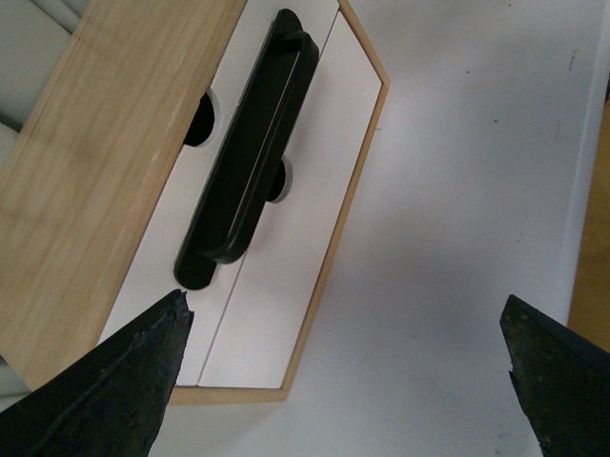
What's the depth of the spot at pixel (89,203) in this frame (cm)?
It's about 23 cm away.
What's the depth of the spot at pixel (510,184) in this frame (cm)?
It's about 31 cm away.
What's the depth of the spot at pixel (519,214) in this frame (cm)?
It's about 29 cm away.
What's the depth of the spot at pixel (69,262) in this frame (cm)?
It's about 22 cm away.
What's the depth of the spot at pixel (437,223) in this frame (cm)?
It's about 33 cm away.
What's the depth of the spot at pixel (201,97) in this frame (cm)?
It's about 23 cm away.
